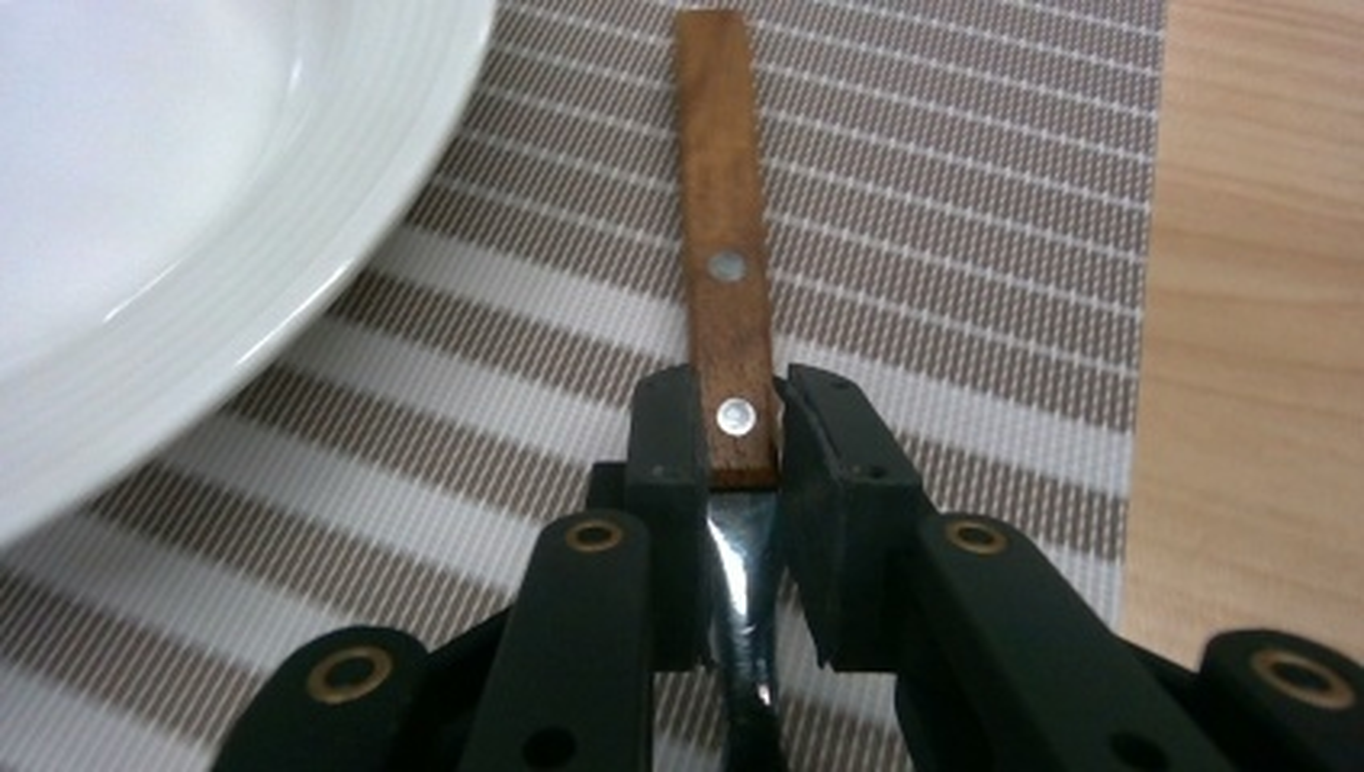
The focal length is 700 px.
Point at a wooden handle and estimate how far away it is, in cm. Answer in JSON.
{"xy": [718, 120], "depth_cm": 12.1}
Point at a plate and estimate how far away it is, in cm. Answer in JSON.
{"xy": [223, 127], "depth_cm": 13.8}
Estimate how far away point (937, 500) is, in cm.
11.3
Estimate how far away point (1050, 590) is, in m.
0.062
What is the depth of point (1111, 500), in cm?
11.4
